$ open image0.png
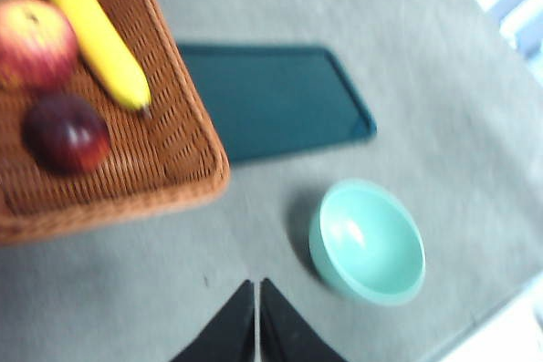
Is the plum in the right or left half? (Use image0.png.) Left.
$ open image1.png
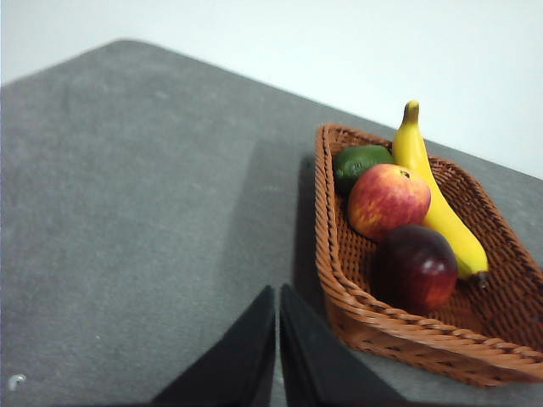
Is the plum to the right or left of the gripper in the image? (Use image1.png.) Right.
